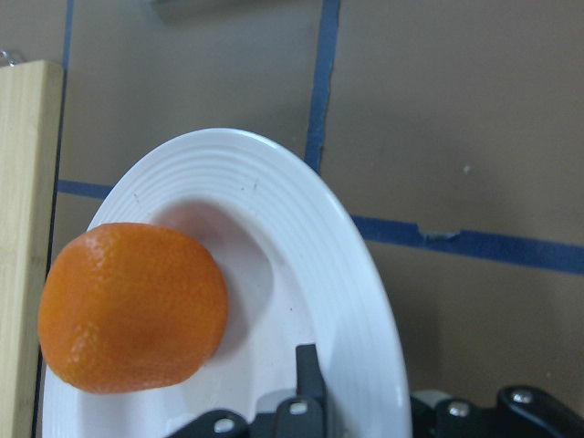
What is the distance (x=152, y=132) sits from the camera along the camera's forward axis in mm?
272

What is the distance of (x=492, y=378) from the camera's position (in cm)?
15.7

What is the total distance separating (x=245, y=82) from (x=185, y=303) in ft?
0.405

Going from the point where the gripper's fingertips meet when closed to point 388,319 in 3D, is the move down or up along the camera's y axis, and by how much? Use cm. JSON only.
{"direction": "up", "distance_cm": 3.1}

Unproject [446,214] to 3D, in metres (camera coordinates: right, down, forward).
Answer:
(0.061, -0.002, 0.169)

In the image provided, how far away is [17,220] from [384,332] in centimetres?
34.5

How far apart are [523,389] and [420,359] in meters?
0.067

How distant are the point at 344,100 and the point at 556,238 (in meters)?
0.103

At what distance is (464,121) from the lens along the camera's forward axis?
6.52 inches

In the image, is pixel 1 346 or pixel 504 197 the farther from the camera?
pixel 1 346

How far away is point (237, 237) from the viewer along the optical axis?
0.576 ft

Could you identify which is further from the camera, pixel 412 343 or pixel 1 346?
pixel 1 346

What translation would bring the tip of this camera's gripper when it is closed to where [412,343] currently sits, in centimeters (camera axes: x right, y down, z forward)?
(3.7, -0.7, 1.4)

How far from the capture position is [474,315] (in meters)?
0.161

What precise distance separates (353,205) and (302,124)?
4.9 centimetres

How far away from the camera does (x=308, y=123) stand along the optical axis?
0.206 m

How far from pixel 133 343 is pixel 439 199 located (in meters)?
0.130

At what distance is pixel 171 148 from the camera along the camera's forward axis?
0.607ft

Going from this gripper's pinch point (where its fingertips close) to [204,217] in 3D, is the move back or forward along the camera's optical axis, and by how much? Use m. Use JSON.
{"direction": "forward", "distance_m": 0.022}

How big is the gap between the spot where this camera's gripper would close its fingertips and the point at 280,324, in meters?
0.025

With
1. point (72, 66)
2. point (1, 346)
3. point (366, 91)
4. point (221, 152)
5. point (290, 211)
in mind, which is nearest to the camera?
point (290, 211)

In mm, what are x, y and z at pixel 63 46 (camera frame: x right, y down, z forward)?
(-184, -137, 337)

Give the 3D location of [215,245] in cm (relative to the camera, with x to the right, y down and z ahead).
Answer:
(-3.5, 1.2, 19.1)

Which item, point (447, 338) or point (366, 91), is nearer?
point (447, 338)

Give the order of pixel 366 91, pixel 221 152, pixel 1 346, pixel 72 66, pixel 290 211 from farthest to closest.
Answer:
1. pixel 1 346
2. pixel 72 66
3. pixel 366 91
4. pixel 221 152
5. pixel 290 211

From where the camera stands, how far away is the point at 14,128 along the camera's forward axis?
354mm

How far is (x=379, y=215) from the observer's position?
185 millimetres
